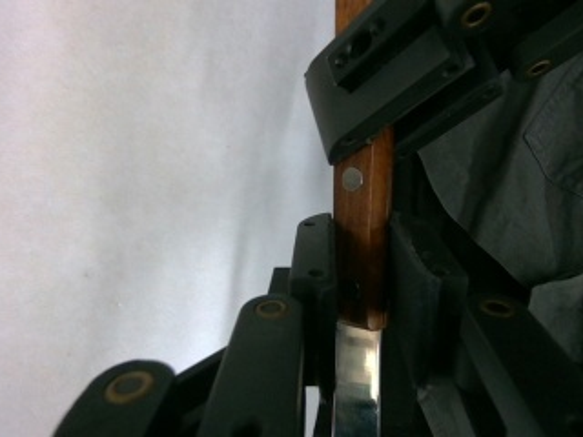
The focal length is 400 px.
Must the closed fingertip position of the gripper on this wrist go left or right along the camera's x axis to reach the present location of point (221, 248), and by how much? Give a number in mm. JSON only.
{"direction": "left", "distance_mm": 44}

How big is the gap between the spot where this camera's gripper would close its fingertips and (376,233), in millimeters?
24

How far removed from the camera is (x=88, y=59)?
128 mm

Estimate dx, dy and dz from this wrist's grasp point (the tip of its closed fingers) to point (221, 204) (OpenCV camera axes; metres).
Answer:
(-0.044, -0.012, 0.029)

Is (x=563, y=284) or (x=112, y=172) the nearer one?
(x=112, y=172)

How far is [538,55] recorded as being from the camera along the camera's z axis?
77 millimetres

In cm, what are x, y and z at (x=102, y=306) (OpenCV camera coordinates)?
(-6.1, 2.9, 13.4)

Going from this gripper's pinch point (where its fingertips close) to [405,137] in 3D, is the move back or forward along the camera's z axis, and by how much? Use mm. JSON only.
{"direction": "back", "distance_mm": 24}

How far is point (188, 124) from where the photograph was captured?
5.36 inches

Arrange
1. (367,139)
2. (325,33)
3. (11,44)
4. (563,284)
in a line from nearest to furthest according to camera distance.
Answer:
(367,139) → (11,44) → (325,33) → (563,284)

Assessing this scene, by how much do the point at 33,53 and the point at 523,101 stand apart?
0.774 ft

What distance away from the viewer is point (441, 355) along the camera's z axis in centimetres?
6.8

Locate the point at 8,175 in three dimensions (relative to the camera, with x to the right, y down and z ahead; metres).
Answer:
(-0.084, -0.013, 0.125)

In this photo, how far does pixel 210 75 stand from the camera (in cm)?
13.7

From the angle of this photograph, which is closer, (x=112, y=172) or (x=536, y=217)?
(x=112, y=172)

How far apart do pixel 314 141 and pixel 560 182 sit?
16.7cm

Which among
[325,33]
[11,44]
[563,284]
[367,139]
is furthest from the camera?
[563,284]

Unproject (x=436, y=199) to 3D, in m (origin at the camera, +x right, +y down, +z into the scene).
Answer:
(0.087, -0.011, 0.229)

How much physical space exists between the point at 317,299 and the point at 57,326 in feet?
0.335

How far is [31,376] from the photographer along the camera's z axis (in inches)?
5.13

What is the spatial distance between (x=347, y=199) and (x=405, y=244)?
0.062 feet

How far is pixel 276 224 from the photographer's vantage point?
14.6cm

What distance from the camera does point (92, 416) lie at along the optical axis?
5.3cm

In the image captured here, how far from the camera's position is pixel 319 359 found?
7.2cm

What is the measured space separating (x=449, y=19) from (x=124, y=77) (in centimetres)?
10.3

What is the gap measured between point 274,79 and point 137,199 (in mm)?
62

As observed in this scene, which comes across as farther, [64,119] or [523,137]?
[523,137]
